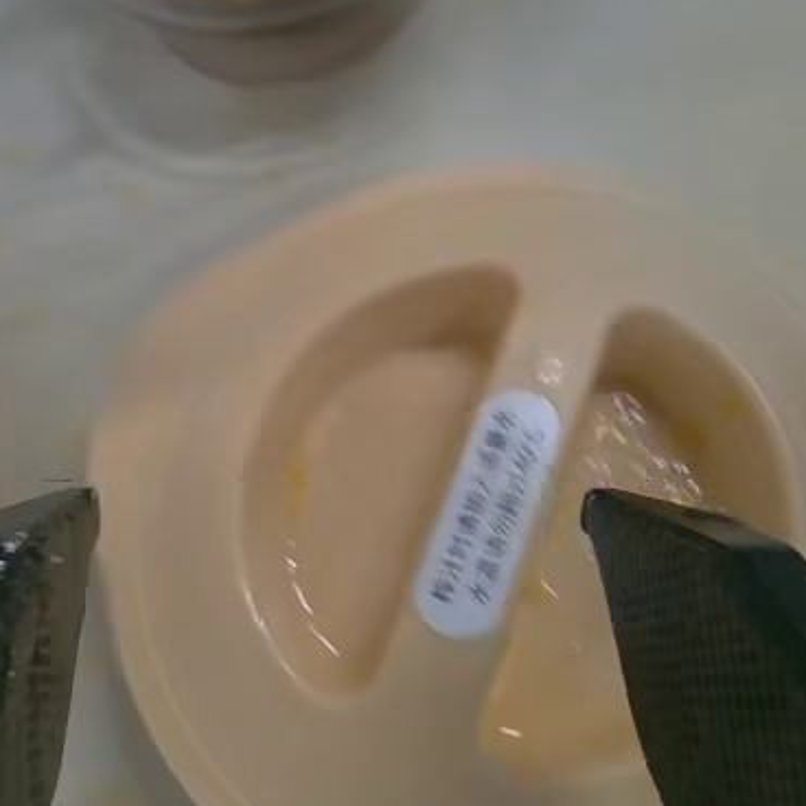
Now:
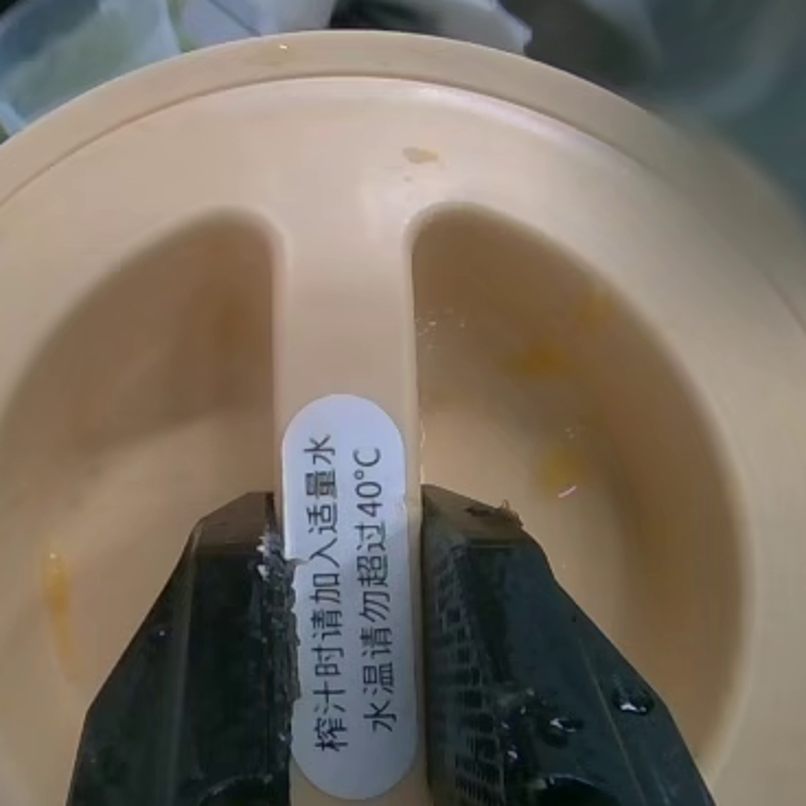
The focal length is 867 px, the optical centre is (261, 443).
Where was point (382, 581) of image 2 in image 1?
moved
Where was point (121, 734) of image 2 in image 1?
on the gripper
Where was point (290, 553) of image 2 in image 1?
moved
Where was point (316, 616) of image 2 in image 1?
moved
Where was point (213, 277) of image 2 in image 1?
moved
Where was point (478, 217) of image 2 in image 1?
moved
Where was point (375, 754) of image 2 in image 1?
moved
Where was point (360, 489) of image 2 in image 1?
moved
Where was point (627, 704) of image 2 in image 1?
on the gripper
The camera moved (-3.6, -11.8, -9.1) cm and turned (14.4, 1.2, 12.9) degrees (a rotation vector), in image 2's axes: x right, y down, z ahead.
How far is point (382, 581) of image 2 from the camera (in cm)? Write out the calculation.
Same point in image 1: it moved, so can't triangulate
Depth ≈ 8.6 cm
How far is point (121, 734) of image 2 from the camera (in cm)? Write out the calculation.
Same point in image 1: it moves with the camera, so can't triangulate
Depth ≈ 6.5 cm
